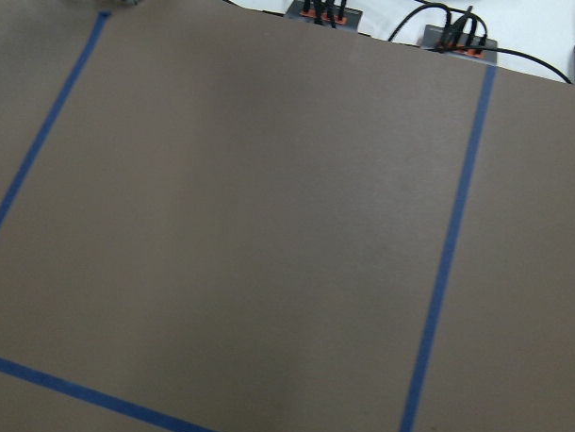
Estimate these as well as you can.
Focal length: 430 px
hey which is further back, pixel column 123, row 291 or pixel column 33, row 65
Use a full sentence.

Out of pixel column 123, row 291 and pixel column 33, row 65, the one further from the camera is pixel column 33, row 65.

Find the distance between pixel column 123, row 291 and pixel column 33, row 65. Reply in plain English.

Straight-line distance, pixel column 123, row 291 to pixel column 33, row 65: 25.4 centimeters.

For this image, determine the depth of pixel column 329, row 249. Use a full sentence.

The camera is separated from pixel column 329, row 249 by 39.0 centimeters.

Pixel column 320, row 394 is how far from the camera? Use a full sentence.

Pixel column 320, row 394 sits 35.7 centimeters from the camera.

Please tell me the depth of pixel column 12, row 329 as seen from the camera. Use a full sentence.

From where the picture was taken, pixel column 12, row 329 is about 36.6 centimeters away.

what is distance between pixel column 12, row 329 and pixel column 248, row 402
Use a full sentence.

Between pixel column 12, row 329 and pixel column 248, row 402, the distance is 21.0 centimeters.

